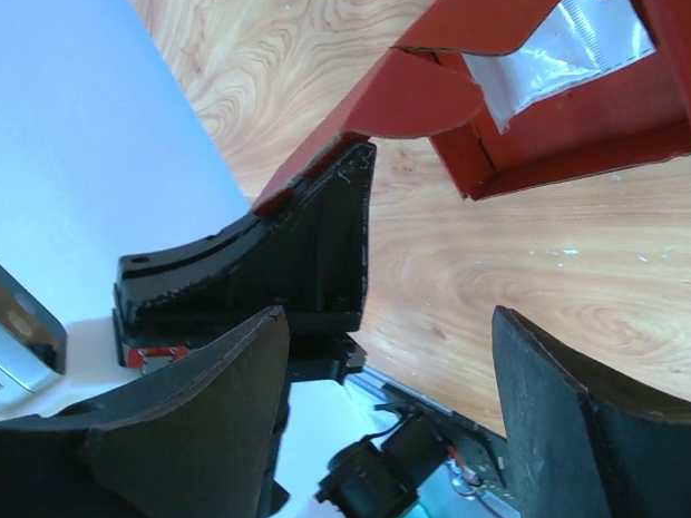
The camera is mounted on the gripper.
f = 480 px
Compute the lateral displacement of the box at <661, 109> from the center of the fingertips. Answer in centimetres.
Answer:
Maybe 10.2 centimeters to the right.
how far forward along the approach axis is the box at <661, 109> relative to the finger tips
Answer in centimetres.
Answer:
About 6.6 centimeters, forward only.
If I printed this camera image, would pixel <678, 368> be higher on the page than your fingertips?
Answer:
No.
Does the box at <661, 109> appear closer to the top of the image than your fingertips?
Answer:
Yes.
